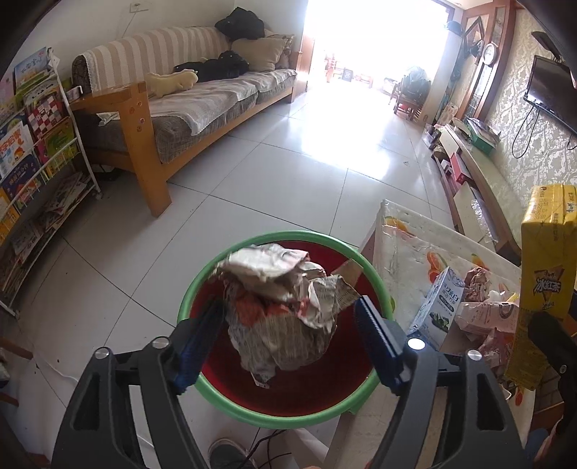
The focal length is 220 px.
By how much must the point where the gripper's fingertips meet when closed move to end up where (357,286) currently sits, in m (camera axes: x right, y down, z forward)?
(0.090, 0.022, 0.146)

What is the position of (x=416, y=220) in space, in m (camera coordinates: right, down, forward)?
(0.265, -0.047, 0.407)

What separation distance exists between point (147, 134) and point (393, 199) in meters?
1.27

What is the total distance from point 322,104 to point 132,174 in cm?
203.7

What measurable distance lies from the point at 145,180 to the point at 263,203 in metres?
0.54

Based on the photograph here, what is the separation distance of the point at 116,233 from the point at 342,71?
485.1 centimetres

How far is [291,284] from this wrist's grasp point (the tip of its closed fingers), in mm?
37

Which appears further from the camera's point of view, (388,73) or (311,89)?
(388,73)

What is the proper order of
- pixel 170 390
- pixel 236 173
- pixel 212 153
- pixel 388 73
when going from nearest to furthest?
pixel 170 390, pixel 236 173, pixel 212 153, pixel 388 73

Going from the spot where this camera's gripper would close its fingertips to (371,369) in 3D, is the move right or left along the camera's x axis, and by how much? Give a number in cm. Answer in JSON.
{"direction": "right", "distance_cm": 8.5}

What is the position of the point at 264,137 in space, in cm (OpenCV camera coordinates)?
(-17.1, -72.8, 140.6)

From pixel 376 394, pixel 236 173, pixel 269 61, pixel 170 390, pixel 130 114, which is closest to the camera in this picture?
pixel 170 390

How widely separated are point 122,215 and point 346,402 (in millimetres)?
1137

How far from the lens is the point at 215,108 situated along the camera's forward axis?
2.889ft

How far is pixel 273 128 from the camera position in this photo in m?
1.52

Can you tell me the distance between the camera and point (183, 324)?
3.10 inches

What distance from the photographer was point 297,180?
3.748ft

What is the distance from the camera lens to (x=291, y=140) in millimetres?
1424

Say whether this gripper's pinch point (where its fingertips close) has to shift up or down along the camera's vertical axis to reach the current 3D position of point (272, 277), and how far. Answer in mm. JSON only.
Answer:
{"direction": "up", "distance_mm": 20}

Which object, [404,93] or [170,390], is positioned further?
[404,93]

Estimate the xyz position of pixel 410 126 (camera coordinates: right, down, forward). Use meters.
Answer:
(1.606, -1.535, 2.306)

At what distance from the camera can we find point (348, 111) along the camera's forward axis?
6.953ft

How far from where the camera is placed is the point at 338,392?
197 mm

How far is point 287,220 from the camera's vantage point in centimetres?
95.7

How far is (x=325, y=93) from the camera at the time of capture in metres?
2.50

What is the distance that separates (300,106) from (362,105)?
3.485 feet
